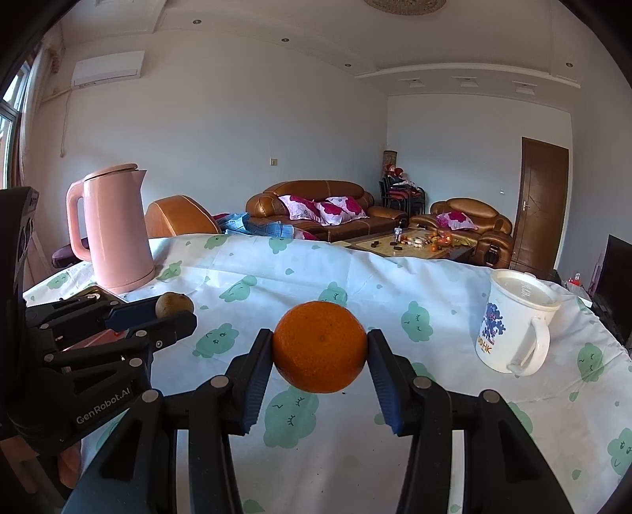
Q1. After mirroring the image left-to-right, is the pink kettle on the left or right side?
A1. right

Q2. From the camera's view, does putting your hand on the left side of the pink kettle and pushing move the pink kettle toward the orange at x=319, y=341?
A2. yes

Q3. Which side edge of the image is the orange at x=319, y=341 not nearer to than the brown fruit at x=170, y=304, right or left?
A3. left

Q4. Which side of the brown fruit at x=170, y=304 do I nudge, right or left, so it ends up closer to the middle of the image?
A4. left

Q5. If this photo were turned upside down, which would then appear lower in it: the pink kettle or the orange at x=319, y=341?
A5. the pink kettle

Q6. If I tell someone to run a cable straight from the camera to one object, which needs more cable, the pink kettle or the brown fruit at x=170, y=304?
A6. the pink kettle

